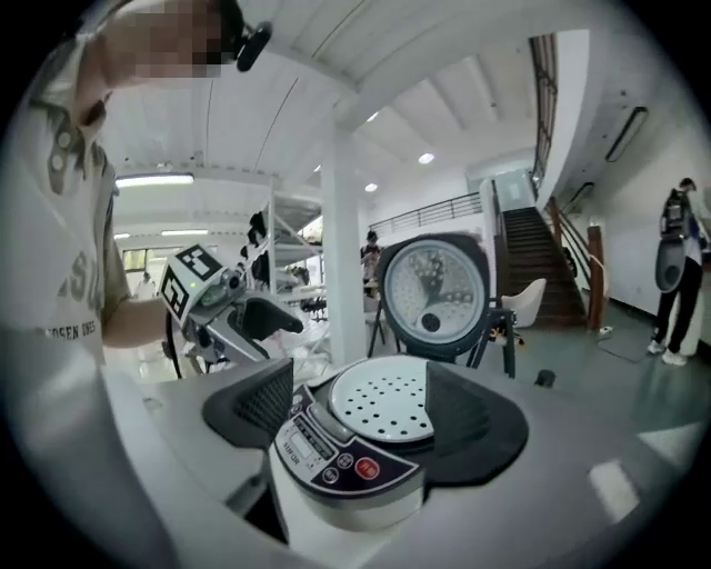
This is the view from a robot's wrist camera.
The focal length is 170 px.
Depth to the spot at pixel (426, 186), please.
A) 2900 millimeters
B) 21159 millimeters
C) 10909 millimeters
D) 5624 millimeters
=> D)
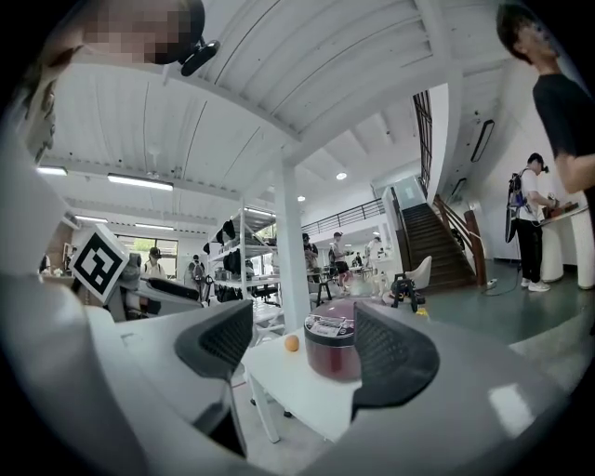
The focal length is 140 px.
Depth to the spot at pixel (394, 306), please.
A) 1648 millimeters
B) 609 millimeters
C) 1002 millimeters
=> C)
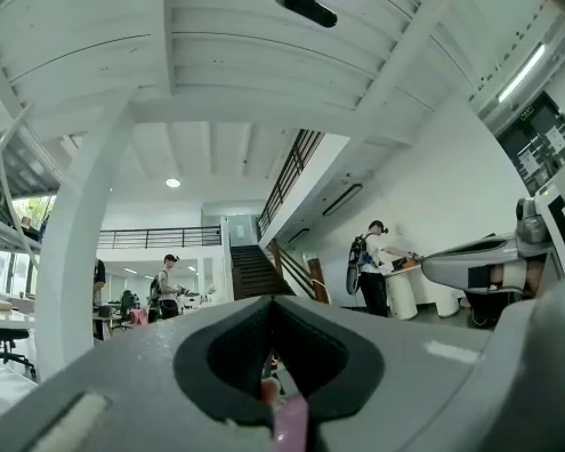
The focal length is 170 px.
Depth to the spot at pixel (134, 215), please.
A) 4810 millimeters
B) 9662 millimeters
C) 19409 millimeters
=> A)
